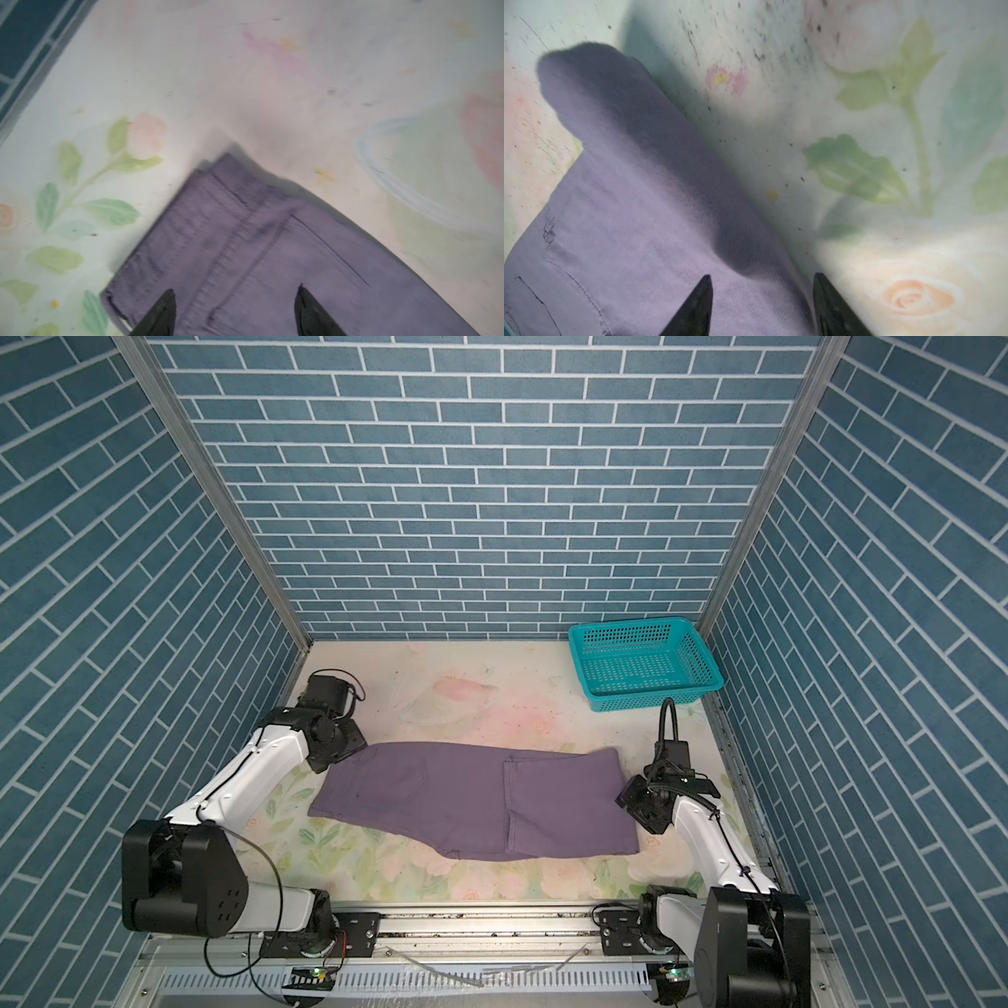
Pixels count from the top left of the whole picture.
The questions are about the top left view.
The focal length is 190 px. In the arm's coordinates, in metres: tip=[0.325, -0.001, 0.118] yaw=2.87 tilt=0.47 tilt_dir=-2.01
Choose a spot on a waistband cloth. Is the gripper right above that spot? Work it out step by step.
Waistband cloth: pixel (250, 235)
Spot straight below the gripper: (226, 231)
Gap right in the picture ≈ 0.025 m
Gap up in the picture ≈ -0.005 m
Picture right, in the arm's axes = (cos(yaw), sin(yaw)) = (cos(2.87), sin(2.87)) = (-0.963, 0.268)
Picture up, in the arm's axes = (-sin(yaw), cos(yaw)) = (-0.268, -0.963)
Move = gap right × picture right + gap up × picture up = 0.025 × (-0.963, 0.268) + (-0.005) × (-0.268, -0.963) = (-0.023, 0.012) m
Target = tip + move = (0.325, -0.001) + (-0.023, 0.012) = (0.302, 0.011) m
Distance to move = √((-0.023)² + 0.012²) = 0.026 m
Lined up (within 0.02 m)? 0.026 ≥ 0.02, so no
